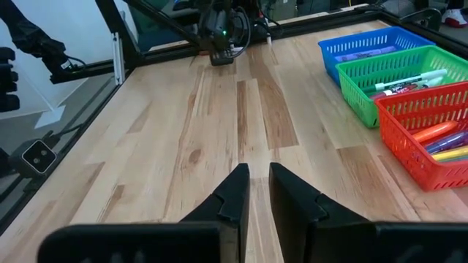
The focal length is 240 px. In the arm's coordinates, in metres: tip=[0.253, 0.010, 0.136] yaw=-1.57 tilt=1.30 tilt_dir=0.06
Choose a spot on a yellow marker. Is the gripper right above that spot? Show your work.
Yellow marker: at (455, 153)
Going straight down, the gripper lands: below the image
Gap right in the image ≈ 0.204 m
Gap up in the image ≈ 0.121 m
Image right, in the arm's axes = (cos(yaw), sin(yaw)) = (cos(-1.57), sin(-1.57)) = (0.001, -1.000)
Image up, in the arm's axes = (-sin(yaw), cos(yaw)) = (1.000, 0.001)
Move = gap right · image right + gap up · image up = 0.204 · (0.001, -1.000) + 0.121 · (1.000, 0.001) = (0.121, -0.204) m
Goal = tip + move = (0.253, 0.010) + (0.121, -0.204) = (0.374, -0.194) m
Distance to move = √(0.121² + (-0.204)²) = 0.237 m
Lined up (within 0.02 m)? 0.237 ≥ 0.02, so no
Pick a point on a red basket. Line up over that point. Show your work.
Red basket: at (413, 110)
Going straight down, the gripper lands: below the image
Gap right in the image ≈ 0.186 m
Gap up in the image ≈ 0.178 m
Image right, in the arm's axes = (cos(yaw), sin(yaw)) = (cos(-1.57), sin(-1.57)) = (0.001, -1.000)
Image up, in the arm's axes = (-sin(yaw), cos(yaw)) = (1.000, 0.001)
Move = gap right · image right + gap up · image up = 0.186 · (0.001, -1.000) + 0.178 · (1.000, 0.001) = (0.178, -0.186) m
Goal = tip + move = (0.253, 0.010) + (0.178, -0.186) = (0.431, -0.176) m
Distance to move = √(0.178² + (-0.186)²) = 0.257 m
Lined up already (within 0.02 m)? 0.257 ≥ 0.02, so no
